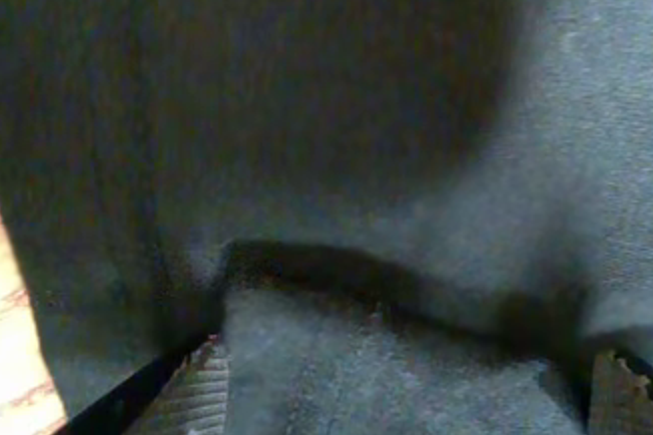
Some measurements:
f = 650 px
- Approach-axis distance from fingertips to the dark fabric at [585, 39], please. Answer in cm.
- 1.3 cm
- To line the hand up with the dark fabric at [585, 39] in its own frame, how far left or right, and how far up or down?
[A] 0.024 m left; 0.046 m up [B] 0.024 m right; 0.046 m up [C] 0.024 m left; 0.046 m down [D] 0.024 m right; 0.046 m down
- [B]
